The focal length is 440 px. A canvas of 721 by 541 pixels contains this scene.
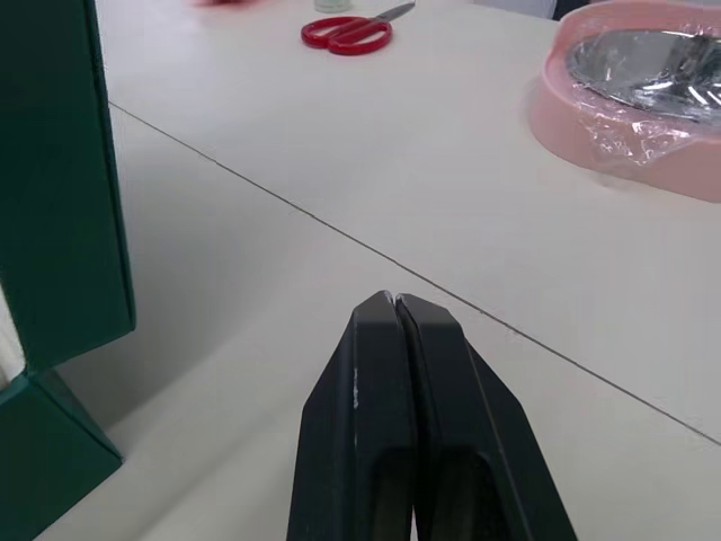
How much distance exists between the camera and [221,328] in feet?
0.623

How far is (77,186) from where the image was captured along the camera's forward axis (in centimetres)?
9.3

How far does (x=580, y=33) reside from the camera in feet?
1.059

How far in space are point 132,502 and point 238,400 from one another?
0.046m

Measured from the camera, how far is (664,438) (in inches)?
6.02

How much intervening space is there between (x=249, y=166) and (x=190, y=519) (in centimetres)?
19.7

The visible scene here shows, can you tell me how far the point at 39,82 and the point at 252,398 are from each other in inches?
4.86

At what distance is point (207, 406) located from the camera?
16.7 cm

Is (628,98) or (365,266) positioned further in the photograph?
(628,98)

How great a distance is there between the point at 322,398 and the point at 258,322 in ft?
0.426

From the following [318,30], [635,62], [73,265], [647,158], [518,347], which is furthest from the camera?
[318,30]

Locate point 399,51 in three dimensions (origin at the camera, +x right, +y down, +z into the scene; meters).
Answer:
(0.035, -0.202, 0.401)

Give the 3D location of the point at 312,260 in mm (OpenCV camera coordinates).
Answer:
(-24, -6, 219)

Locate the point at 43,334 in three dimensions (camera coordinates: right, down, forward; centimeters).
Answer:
(-7.7, 1.5, 10.6)

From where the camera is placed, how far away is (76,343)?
11.4 centimetres

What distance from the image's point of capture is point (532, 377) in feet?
0.560

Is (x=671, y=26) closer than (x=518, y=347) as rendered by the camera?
No

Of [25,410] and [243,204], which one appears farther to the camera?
[243,204]

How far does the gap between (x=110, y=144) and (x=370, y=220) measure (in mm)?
157

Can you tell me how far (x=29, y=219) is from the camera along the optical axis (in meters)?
0.090

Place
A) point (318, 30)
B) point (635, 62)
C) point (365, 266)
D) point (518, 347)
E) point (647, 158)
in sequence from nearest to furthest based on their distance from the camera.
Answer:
point (518, 347) < point (365, 266) < point (647, 158) < point (635, 62) < point (318, 30)

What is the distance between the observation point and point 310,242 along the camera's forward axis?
228mm

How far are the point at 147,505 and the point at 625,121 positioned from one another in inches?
11.69
